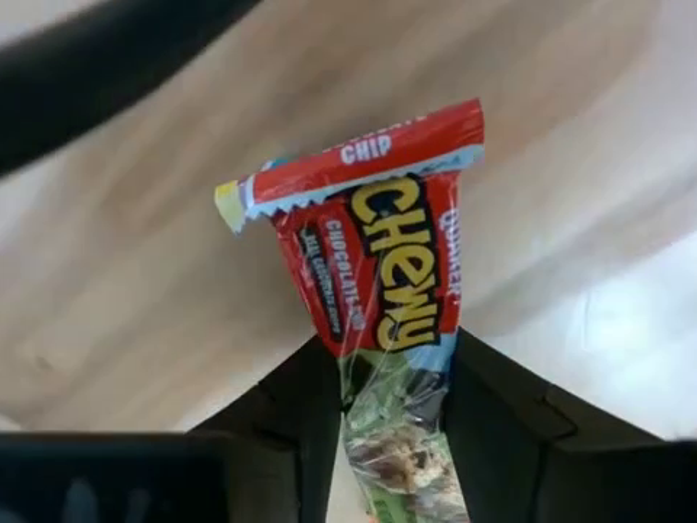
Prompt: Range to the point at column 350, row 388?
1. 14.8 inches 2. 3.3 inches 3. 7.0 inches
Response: 2

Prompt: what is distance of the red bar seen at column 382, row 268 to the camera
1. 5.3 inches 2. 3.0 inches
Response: 2

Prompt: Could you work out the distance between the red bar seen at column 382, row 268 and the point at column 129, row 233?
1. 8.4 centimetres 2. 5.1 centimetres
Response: 2

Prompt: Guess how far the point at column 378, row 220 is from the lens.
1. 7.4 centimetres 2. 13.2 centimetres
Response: 1

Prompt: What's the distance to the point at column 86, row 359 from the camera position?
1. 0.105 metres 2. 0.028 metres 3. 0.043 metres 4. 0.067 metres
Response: 1

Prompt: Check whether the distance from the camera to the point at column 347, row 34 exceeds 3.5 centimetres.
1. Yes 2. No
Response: 1

